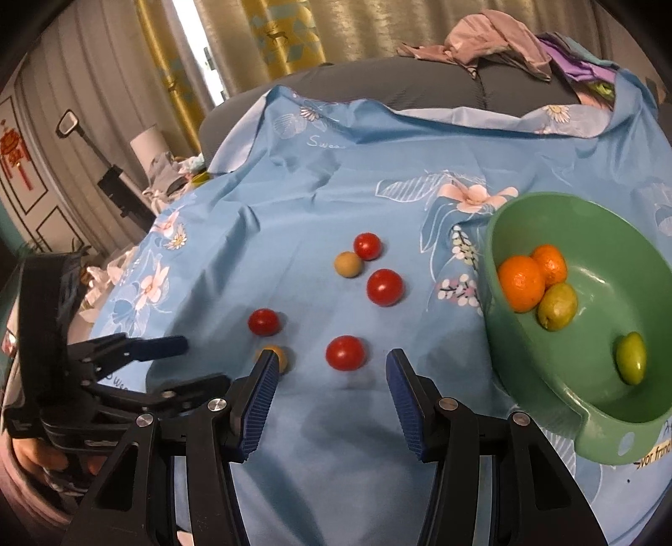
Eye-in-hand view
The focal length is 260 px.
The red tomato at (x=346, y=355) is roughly three centimetres across.
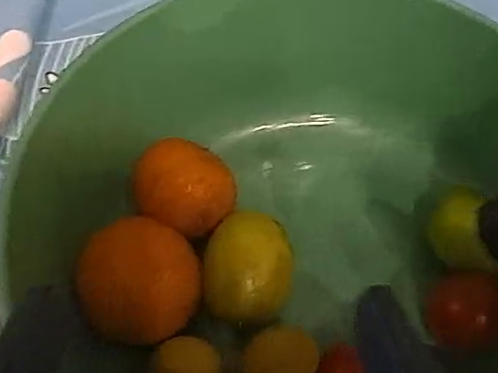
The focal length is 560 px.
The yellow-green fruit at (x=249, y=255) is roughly three centimetres across.
